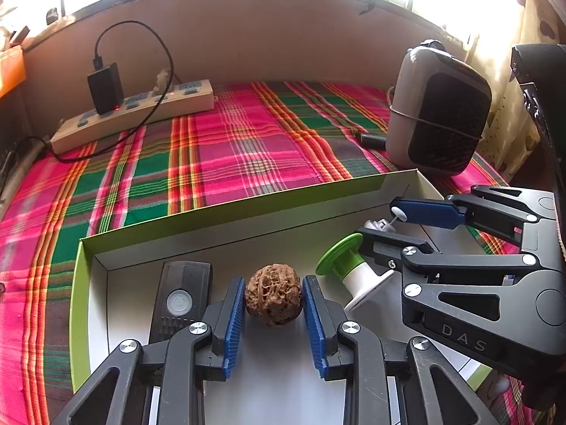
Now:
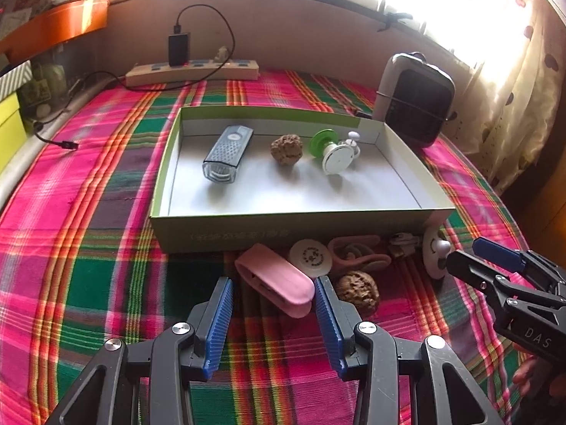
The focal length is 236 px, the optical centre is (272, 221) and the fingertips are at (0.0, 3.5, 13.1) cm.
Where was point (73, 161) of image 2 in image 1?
[5, 313]
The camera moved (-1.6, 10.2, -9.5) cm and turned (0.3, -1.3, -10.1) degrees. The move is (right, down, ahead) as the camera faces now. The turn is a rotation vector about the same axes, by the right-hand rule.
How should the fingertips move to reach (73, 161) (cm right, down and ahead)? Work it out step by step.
In image 1: (5, 313)
Lens distortion: too large to triangulate
Depth ≈ 18.3 cm
Right of the camera ≈ -21.7 cm
Down from the camera ≈ -6.6 cm
Offset = (right, down, depth) − fingertips = (-21.7, -6.6, 18.3) − (0.0, 3.5, 13.1) = (-21.7, -10.1, 5.2) cm
Would closing now pinch that exact spot? no
